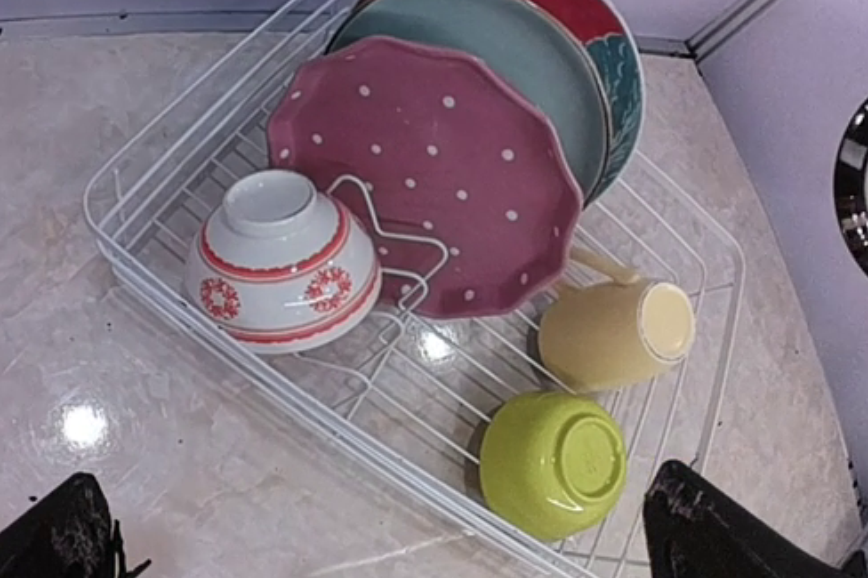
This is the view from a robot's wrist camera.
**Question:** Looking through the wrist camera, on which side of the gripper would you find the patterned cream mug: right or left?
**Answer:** Right.

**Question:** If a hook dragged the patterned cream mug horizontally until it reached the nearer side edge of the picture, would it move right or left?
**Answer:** Right.

